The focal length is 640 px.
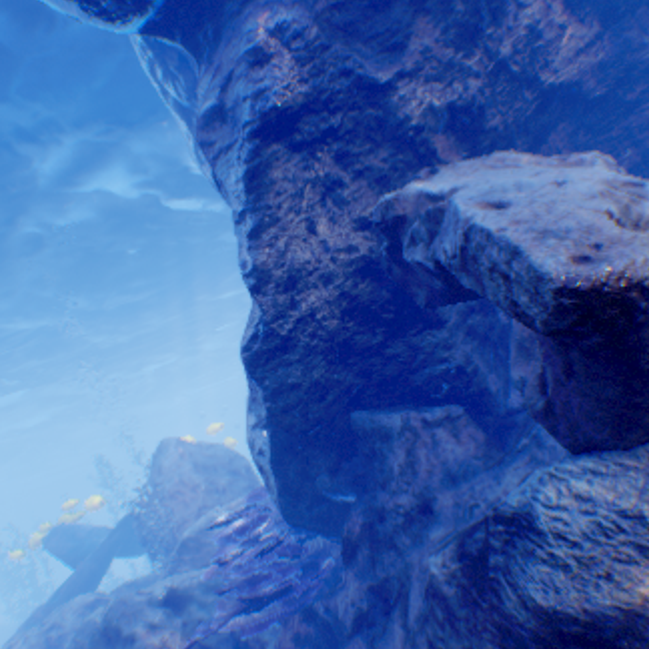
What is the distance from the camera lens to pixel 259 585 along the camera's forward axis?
756 cm

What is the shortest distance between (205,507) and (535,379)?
10.8 meters

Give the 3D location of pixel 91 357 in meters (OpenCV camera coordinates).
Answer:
(-13.19, 1.89, 35.89)

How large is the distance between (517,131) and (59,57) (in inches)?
404

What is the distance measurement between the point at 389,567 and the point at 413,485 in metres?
0.89

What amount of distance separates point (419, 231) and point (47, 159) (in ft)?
46.7

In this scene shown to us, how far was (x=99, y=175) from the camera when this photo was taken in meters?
17.8

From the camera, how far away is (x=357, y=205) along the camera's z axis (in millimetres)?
6046

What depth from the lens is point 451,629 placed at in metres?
4.32

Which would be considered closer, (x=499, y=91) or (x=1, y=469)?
(x=499, y=91)

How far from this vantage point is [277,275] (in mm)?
5954

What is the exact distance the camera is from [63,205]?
18485 millimetres

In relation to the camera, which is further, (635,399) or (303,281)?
(303,281)

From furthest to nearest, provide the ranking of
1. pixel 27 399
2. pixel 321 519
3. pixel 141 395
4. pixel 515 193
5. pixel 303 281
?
pixel 141 395
pixel 27 399
pixel 321 519
pixel 303 281
pixel 515 193

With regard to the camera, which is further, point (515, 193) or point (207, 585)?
point (207, 585)

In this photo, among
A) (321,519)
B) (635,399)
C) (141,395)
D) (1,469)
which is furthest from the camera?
(1,469)

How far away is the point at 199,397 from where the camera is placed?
238 feet

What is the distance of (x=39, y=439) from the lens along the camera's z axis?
178 ft

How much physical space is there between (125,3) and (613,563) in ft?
19.4

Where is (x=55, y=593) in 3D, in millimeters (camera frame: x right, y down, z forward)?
(-6697, 6698, 15711)

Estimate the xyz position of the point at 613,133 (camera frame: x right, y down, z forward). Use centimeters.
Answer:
(312, -206, 702)

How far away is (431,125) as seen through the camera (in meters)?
5.94

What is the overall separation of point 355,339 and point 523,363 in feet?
5.40
